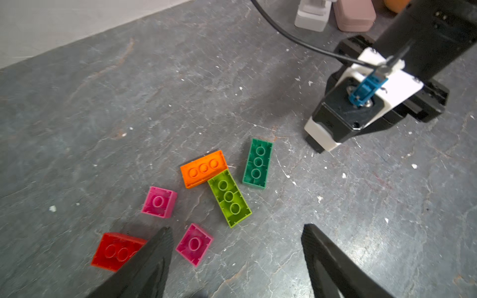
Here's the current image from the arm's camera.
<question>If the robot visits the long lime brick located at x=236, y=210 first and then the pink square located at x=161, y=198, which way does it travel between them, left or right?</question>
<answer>left</answer>
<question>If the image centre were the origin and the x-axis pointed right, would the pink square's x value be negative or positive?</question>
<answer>negative</answer>
